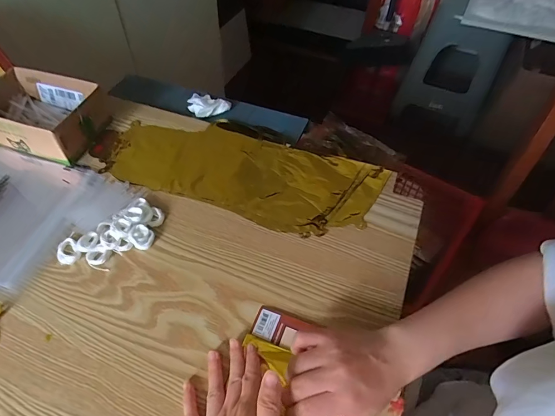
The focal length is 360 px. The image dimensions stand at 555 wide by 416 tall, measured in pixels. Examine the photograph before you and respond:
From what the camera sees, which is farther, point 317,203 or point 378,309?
point 317,203

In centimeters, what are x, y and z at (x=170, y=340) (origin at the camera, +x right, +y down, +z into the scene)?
(-12.0, 14.8, 38.7)

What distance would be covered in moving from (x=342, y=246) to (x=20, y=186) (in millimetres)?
498

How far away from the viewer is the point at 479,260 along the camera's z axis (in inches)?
34.65

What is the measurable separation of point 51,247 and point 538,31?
200.4 centimetres

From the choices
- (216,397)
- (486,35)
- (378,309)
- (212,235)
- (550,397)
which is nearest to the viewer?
(550,397)

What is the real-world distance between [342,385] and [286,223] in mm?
223

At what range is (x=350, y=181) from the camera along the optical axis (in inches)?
21.66

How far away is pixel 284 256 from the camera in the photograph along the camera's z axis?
461 mm

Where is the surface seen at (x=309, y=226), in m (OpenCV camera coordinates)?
(0.042, 0.025, 0.488)

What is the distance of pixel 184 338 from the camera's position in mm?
389

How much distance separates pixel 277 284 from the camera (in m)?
0.437

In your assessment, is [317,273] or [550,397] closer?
[550,397]

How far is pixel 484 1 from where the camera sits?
1.800m

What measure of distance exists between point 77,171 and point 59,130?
6.7cm

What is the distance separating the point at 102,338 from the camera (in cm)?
38.5

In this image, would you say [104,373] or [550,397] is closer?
[550,397]

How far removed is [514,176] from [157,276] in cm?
80.9

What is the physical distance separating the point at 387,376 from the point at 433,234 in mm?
731

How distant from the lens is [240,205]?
0.507 m

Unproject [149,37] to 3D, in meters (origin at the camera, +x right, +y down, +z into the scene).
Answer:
(-0.497, -0.661, 1.336)

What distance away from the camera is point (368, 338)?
354mm

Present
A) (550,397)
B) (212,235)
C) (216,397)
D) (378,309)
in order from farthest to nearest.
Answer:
(212,235)
(378,309)
(216,397)
(550,397)
